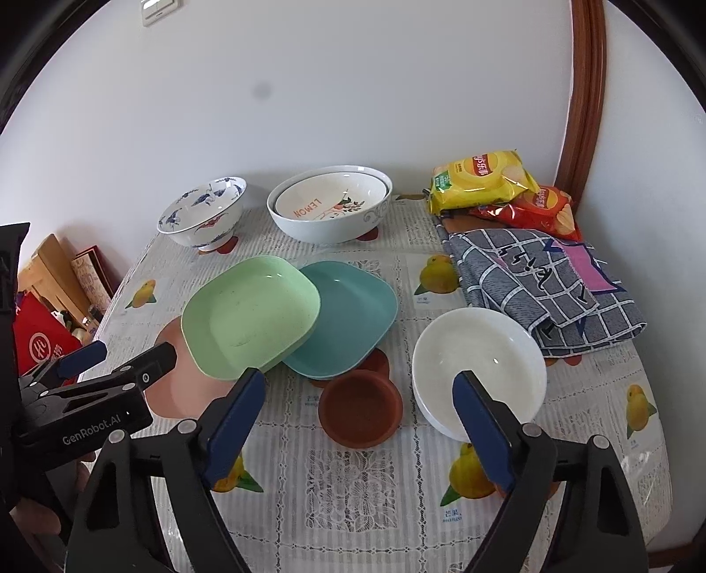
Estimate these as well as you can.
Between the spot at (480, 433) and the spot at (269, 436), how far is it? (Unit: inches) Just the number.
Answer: 8.4
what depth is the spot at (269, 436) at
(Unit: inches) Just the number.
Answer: 9.1
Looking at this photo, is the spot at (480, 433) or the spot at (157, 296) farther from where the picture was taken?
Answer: spot at (157, 296)
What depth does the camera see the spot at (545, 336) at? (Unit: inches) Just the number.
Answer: 9.8
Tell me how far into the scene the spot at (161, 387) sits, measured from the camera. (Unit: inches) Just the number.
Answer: 9.9
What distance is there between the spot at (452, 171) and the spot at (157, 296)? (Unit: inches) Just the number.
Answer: 21.2
